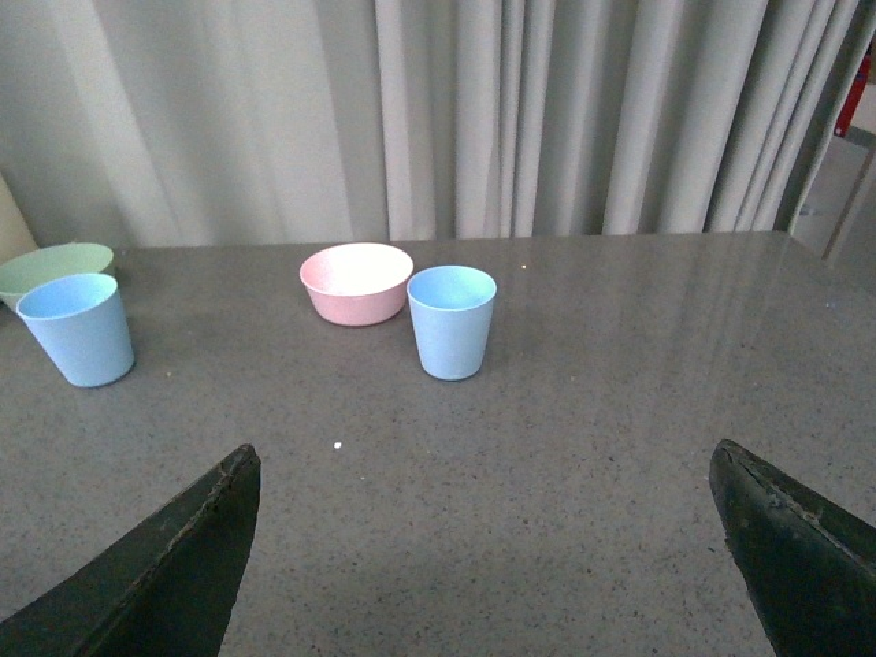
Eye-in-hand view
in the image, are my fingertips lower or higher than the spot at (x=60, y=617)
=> Higher.
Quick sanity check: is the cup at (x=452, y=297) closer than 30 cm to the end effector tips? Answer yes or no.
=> No.
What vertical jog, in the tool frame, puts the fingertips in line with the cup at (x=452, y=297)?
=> 15.3 cm down.
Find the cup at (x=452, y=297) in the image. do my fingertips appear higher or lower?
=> Lower.
